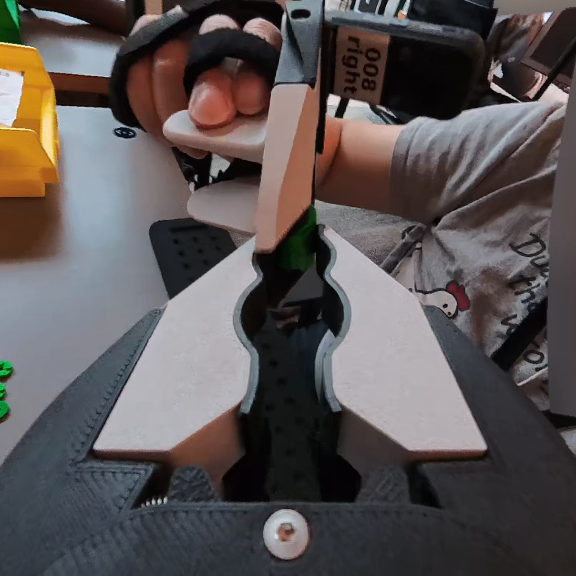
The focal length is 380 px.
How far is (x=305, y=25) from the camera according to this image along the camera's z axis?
14.2cm

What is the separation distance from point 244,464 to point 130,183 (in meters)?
0.416

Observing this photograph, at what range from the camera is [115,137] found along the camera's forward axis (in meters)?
0.612

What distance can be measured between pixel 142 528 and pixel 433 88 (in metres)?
0.230

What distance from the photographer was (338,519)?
0.175 ft

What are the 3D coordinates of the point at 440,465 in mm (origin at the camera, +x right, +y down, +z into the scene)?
(25, 28, 63)

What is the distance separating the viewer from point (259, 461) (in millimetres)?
345

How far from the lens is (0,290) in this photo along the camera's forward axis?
0.402 metres

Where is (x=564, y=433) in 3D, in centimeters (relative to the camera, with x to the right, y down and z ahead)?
(21.5, 11.0, 29.7)

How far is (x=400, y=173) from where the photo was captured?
425 mm

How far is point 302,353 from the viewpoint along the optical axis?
22.48 inches

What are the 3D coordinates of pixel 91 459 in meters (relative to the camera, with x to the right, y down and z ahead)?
(-0.032, 0.028, 0.066)

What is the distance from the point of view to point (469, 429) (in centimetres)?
6.7

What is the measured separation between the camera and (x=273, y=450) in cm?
35.3

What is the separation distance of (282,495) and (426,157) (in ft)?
1.178
